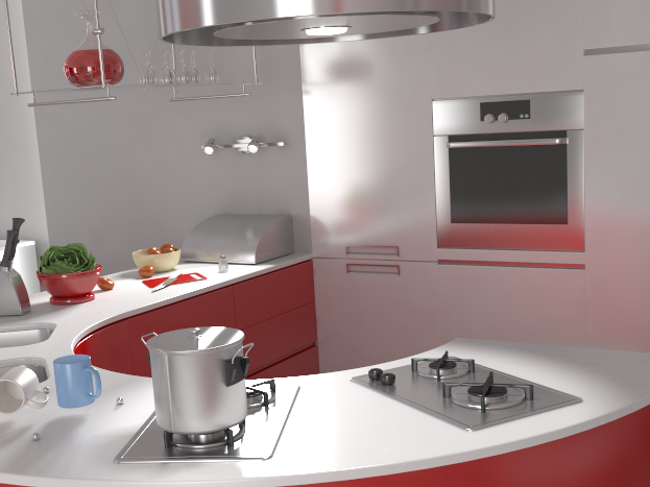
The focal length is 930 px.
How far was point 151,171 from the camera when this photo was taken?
4.49 m

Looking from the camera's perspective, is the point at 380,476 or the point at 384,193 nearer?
the point at 380,476

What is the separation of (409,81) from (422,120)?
0.16 meters

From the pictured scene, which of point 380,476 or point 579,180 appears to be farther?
point 579,180

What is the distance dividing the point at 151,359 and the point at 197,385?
0.11 meters

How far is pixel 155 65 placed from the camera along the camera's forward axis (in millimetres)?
4381

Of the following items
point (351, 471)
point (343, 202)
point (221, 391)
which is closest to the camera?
point (351, 471)

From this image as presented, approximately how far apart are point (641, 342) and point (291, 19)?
2316 millimetres

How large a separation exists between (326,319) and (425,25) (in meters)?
2.36

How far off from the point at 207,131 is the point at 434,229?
1.20 m

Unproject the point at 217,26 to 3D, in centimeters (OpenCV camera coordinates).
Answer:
(-23, -47, 203)

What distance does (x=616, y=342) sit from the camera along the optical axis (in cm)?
347

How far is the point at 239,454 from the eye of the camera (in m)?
1.69

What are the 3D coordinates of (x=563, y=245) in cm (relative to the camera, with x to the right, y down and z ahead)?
(90, 1, 352)

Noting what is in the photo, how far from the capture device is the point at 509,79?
3.53m

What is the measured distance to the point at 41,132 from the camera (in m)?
4.84

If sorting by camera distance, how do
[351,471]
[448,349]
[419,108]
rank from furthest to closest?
1. [419,108]
2. [448,349]
3. [351,471]

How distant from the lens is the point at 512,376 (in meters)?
2.08

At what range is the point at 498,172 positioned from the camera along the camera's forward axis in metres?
3.61

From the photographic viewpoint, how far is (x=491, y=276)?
145 inches

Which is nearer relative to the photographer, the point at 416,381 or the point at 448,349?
the point at 416,381

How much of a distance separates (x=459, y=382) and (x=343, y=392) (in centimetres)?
26

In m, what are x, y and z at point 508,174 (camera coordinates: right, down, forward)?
(0.71, -0.26, 3.59)
